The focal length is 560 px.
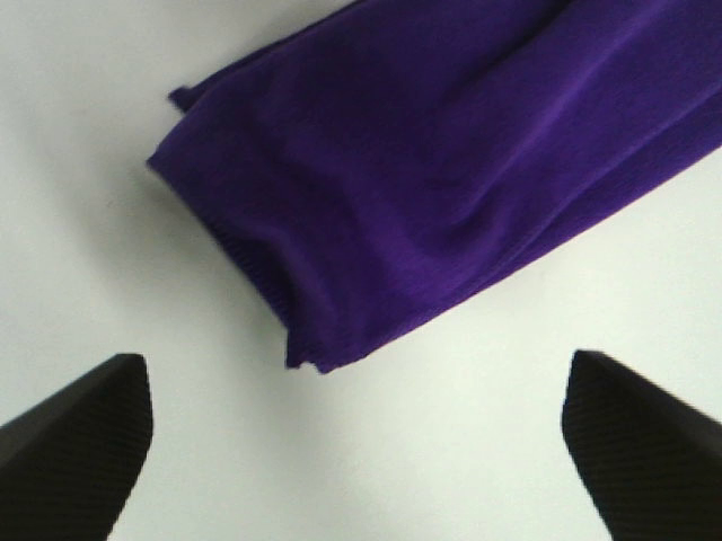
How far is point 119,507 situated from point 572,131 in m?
0.173

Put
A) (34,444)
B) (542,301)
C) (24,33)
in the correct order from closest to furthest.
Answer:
(34,444) → (24,33) → (542,301)

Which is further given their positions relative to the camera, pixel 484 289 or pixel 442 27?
pixel 484 289

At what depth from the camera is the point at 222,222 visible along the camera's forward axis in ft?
0.598

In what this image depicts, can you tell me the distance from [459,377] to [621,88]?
0.120 meters

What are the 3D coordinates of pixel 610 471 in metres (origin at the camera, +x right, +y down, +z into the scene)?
(0.047, 0.042, 0.104)

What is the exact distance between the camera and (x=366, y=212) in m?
0.186

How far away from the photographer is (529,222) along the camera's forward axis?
19.7cm

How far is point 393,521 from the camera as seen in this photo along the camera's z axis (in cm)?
22.9

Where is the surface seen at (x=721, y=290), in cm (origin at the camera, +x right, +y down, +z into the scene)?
(14.6, 1.8, 22.7)

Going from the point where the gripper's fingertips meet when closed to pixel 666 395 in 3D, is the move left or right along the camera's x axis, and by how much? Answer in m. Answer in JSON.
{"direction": "right", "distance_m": 0.054}

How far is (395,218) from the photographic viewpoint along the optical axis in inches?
7.38

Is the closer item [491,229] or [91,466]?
[91,466]

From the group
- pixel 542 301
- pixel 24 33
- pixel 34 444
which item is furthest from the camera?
pixel 542 301

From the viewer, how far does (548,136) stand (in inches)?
7.58

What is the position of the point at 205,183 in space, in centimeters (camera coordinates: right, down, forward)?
(-4.9, -2.0, 17.8)

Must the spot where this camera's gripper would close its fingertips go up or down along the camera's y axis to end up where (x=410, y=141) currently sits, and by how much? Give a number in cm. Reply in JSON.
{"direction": "up", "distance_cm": 6.6}

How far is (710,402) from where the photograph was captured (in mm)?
237

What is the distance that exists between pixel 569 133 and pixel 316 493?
16.6 cm

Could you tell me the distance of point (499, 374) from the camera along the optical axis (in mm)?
221

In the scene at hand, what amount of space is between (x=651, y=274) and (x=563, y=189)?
5.9cm

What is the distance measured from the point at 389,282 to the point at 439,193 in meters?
0.035

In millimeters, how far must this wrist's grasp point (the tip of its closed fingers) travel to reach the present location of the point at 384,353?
93

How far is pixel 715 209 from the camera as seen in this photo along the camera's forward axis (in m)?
0.219

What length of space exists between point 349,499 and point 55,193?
158 millimetres

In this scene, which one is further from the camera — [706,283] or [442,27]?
[706,283]

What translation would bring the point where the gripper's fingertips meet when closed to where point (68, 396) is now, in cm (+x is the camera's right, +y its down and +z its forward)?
(-4.9, -0.6, -2.5)
